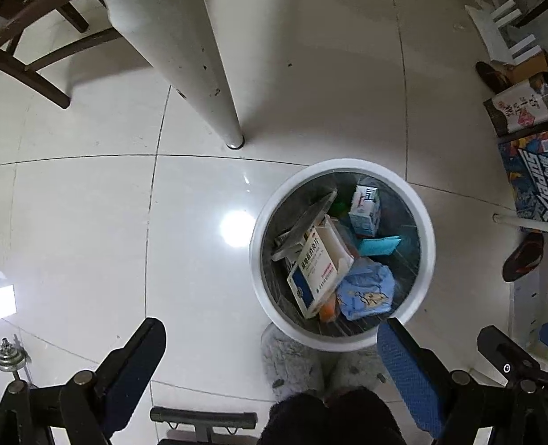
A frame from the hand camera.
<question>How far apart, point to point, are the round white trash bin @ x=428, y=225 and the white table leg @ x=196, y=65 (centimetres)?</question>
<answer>roughly 33.3 cm</answer>
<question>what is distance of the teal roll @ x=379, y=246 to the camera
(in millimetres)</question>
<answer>388 mm.</answer>
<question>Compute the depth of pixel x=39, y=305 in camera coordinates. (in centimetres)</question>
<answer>60.3 cm or so.</answer>
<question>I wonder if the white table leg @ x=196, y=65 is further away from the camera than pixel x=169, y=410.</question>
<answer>no</answer>
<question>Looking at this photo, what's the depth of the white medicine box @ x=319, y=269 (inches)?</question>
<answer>Somewhere near 13.2 in.</answer>
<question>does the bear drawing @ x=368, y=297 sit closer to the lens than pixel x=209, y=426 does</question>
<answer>yes</answer>
